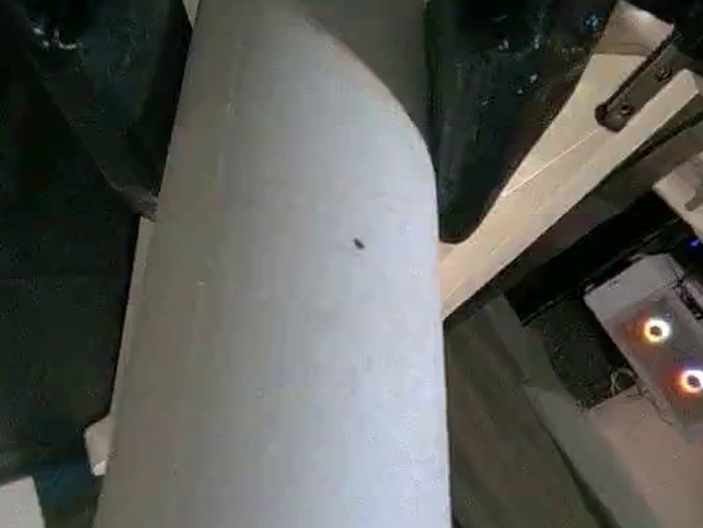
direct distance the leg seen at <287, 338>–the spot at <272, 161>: 2.2 centimeters.
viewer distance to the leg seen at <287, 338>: 5.9 centimeters.
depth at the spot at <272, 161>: 6.6 centimeters.
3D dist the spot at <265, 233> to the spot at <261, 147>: 1.2 centimeters.
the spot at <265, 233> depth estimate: 6.2 centimeters.
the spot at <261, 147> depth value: 6.7 centimeters.
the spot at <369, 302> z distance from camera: 6.2 centimeters.
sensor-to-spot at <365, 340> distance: 6.1 centimeters.
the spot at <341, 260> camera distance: 6.2 centimeters.
